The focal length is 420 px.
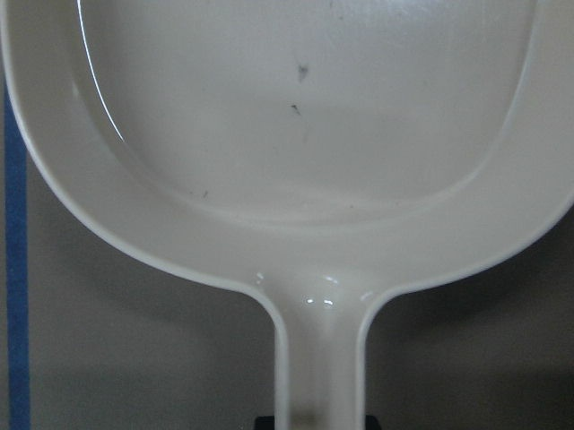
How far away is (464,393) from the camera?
204mm

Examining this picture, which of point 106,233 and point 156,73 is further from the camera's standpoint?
point 156,73

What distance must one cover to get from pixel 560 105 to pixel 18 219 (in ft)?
0.794

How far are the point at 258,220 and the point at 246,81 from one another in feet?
0.207

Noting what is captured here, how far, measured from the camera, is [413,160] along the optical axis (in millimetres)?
191

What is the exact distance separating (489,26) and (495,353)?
0.153 m

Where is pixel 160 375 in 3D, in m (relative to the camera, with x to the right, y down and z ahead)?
(-0.061, 0.076, 0.199)

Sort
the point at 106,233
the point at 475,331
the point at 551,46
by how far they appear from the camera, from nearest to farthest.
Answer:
the point at 106,233
the point at 551,46
the point at 475,331

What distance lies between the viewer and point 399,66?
18.7 cm

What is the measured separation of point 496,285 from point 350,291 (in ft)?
0.288

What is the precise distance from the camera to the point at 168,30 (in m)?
0.184

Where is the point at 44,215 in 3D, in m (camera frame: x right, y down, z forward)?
(-0.112, -0.001, 0.192)

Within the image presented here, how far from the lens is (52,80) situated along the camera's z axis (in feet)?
0.564

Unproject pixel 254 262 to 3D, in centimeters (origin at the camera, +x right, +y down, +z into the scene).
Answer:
(-1.3, 1.8, 16.6)

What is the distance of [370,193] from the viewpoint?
19.1 centimetres

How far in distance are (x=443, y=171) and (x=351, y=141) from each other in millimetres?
45

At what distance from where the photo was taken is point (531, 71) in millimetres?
183

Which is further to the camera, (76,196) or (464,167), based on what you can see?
(464,167)

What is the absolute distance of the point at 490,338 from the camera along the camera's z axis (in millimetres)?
203

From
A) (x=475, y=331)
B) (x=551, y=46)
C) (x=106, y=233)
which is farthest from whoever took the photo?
(x=475, y=331)

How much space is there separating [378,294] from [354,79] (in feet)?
0.315

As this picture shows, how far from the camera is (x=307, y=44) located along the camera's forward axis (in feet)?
0.604

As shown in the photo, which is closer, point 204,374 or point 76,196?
point 76,196
